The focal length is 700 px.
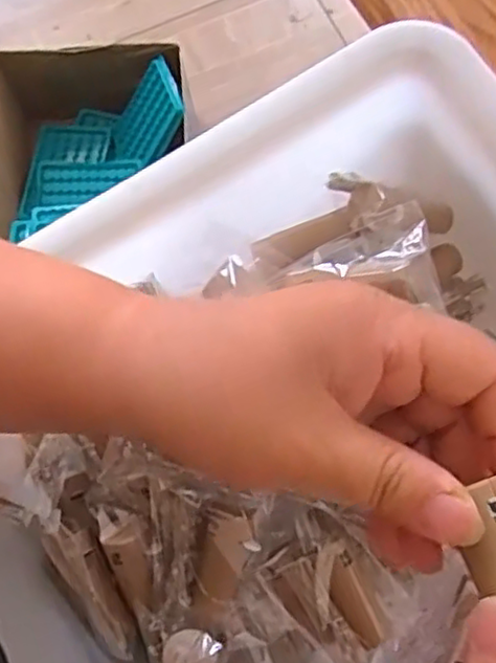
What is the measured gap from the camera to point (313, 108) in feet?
0.95

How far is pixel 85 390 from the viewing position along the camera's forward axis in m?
0.20

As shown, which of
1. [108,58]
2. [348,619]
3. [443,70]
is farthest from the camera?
[108,58]

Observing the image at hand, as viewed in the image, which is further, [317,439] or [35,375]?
[35,375]

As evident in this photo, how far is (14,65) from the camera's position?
32.56 inches

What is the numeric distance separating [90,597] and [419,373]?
18.7 cm

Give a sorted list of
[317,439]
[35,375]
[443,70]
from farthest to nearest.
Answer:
[443,70] → [35,375] → [317,439]

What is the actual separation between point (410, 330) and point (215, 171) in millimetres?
130

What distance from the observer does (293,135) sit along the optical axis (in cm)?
29.6

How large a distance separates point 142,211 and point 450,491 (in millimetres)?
169

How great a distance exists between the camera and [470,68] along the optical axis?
273mm

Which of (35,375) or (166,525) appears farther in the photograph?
(166,525)

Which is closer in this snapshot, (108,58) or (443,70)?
(443,70)

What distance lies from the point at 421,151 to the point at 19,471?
23.3cm

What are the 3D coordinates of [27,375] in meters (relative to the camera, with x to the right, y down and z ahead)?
(-0.065, 0.013, 0.210)

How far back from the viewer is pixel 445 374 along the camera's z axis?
0.20m

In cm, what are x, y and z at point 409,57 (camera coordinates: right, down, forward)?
(6.5, -11.0, 28.3)

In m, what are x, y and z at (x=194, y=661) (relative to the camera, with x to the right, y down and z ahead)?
(-0.022, 0.135, 0.283)

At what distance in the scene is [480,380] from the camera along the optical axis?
0.19 meters

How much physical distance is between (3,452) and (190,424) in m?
0.15

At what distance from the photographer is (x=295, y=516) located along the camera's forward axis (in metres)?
0.34

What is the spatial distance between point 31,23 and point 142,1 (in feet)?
0.52

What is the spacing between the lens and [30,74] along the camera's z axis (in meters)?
0.83
